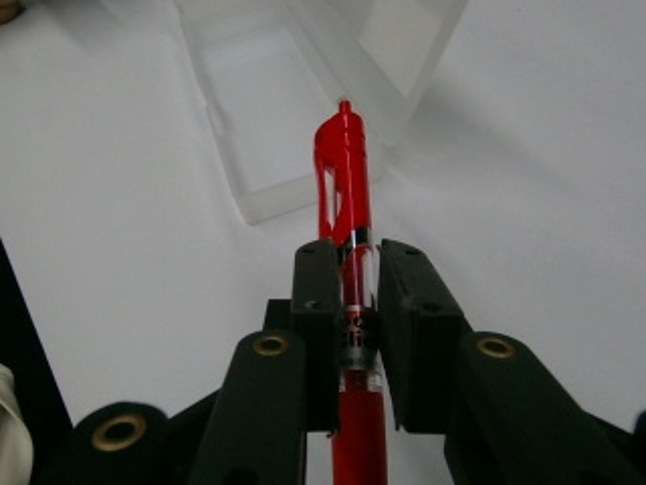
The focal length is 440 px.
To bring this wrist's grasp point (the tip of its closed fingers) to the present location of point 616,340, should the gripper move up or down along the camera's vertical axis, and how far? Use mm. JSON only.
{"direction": "down", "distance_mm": 28}

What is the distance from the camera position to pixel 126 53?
31.4 centimetres

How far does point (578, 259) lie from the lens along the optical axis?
177mm

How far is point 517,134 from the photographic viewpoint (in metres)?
0.222

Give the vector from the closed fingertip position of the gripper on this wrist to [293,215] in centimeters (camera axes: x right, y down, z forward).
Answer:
(-2.0, -1.9, 9.4)

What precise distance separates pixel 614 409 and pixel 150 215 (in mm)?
207

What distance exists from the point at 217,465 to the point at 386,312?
1.92 inches

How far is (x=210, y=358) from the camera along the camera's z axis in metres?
0.169

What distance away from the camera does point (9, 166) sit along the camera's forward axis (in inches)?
9.93

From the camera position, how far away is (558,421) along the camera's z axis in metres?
0.053

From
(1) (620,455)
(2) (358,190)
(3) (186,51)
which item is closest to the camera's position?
(1) (620,455)

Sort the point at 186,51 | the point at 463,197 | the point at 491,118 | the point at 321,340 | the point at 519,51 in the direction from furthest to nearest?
the point at 186,51 → the point at 519,51 → the point at 491,118 → the point at 463,197 → the point at 321,340

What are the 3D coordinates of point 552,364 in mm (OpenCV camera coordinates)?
(80, 43, 154)

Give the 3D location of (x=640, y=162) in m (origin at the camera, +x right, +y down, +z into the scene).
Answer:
(0.145, -0.036, 0.203)

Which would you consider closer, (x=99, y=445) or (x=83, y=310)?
(x=99, y=445)

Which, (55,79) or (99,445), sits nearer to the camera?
(99,445)

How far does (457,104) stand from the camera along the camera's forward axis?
0.240 meters

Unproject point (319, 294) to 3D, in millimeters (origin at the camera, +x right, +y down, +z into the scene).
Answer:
(-1, 9, 79)

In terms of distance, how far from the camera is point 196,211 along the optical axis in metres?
0.215

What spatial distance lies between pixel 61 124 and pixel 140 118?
5.4 centimetres

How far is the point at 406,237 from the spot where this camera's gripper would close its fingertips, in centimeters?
8.6

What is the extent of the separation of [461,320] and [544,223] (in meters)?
0.140

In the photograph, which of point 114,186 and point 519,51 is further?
point 519,51

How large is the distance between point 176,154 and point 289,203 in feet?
0.272

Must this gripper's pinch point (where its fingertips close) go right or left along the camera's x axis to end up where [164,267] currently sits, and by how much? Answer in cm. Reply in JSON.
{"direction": "left", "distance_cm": 7.8}

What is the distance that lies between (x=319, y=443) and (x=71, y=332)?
0.116 metres

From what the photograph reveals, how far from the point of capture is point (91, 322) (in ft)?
0.604
